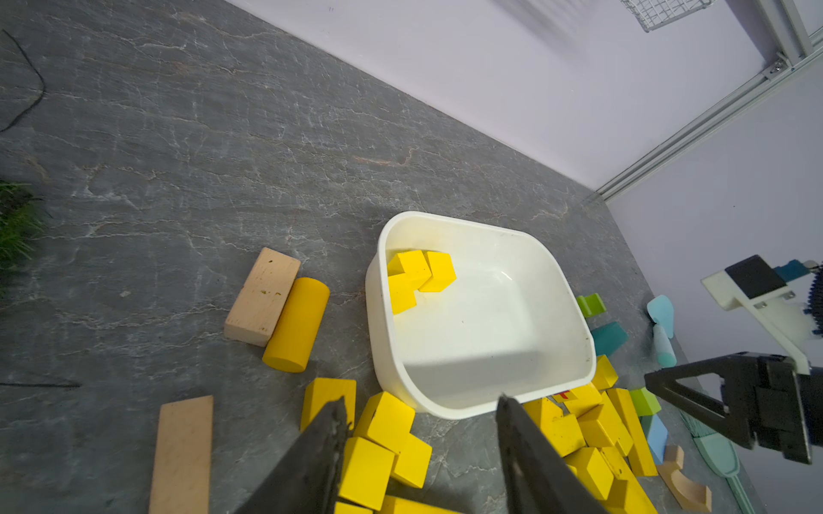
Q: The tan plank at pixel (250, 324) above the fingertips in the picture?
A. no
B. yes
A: B
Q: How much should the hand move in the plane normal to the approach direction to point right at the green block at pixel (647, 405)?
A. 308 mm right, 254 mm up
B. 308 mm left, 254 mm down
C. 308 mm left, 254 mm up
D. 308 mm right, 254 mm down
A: D
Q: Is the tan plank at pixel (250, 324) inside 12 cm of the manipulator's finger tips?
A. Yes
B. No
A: B
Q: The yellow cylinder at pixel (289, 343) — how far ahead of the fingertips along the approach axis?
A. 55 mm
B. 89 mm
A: B
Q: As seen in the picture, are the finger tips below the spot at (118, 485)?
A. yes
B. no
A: B
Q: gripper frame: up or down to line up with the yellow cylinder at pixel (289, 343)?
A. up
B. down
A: B
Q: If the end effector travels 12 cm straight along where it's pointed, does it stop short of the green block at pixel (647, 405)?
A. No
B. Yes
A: B
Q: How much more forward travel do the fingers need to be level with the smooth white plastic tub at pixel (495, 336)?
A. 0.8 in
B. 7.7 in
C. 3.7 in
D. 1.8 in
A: B
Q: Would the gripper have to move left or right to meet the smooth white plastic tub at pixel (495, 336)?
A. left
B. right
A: B
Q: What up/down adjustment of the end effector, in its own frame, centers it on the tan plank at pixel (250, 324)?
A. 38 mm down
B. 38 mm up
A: A
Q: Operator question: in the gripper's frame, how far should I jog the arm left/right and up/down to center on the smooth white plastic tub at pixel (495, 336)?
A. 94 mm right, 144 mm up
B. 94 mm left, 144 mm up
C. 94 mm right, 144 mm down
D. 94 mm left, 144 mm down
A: C
